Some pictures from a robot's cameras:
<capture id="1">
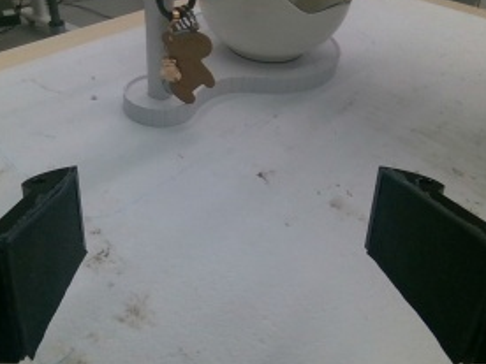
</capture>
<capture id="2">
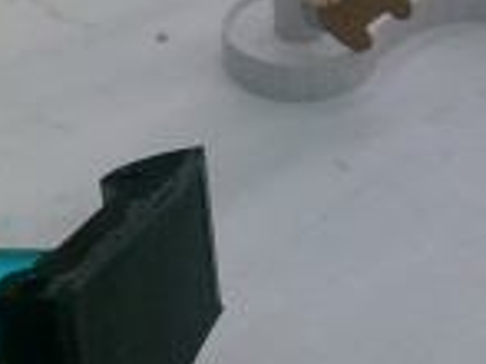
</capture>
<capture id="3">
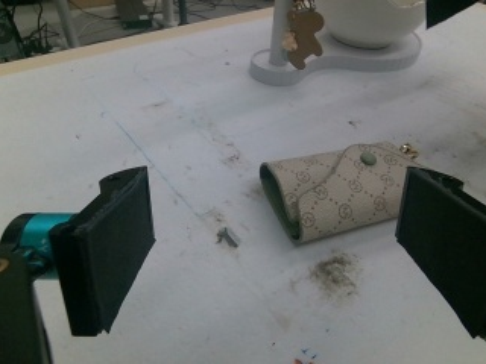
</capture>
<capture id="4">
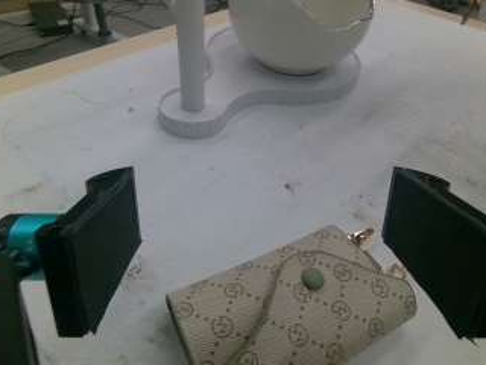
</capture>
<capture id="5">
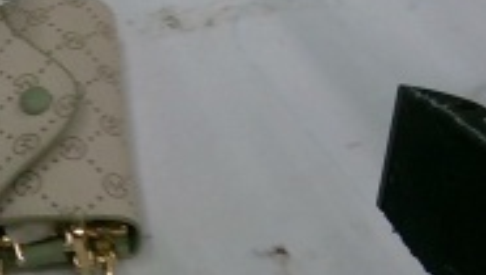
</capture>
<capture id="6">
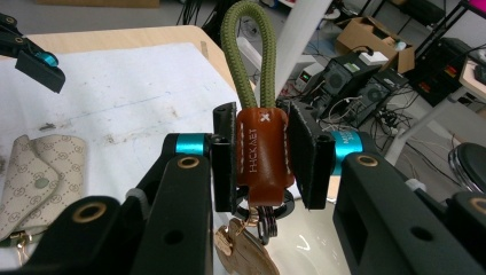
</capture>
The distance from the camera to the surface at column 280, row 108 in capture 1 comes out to 13.1 inches.
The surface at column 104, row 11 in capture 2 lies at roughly 12.5 inches from the camera.
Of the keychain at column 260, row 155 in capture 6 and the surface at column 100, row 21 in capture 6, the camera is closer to the keychain at column 260, row 155 in capture 6.
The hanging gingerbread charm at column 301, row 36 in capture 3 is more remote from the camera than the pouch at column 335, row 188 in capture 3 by 4.4 inches.
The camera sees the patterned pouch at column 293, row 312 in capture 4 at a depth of 5.6 inches.
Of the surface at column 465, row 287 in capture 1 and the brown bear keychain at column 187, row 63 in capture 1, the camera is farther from the brown bear keychain at column 187, row 63 in capture 1.
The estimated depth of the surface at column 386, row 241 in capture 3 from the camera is 8.1 inches.
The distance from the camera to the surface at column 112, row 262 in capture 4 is 3.3 inches.
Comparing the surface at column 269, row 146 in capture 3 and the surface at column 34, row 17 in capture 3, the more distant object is the surface at column 34, row 17 in capture 3.
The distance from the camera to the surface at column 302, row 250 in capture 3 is 7.8 inches.
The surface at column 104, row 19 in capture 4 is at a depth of 44.6 inches.
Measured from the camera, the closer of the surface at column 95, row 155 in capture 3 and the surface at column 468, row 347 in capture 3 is the surface at column 468, row 347 in capture 3.
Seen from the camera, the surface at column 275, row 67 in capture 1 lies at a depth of 14.0 inches.
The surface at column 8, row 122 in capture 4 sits 10.4 inches from the camera.
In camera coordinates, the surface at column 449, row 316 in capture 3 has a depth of 6.8 inches.
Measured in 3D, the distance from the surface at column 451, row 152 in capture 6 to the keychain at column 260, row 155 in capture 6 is 41.8 inches.
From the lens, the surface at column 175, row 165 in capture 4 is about 9.6 inches away.
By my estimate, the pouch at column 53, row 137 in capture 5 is 6.6 inches from the camera.
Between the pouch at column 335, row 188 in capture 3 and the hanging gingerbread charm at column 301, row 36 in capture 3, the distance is 7.1 inches.
